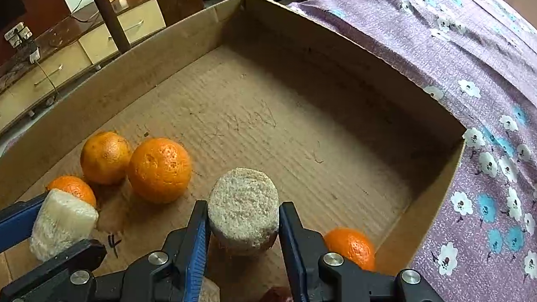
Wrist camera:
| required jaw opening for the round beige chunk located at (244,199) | 3cm |
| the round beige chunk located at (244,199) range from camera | 11cm |
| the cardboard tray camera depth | 19cm |
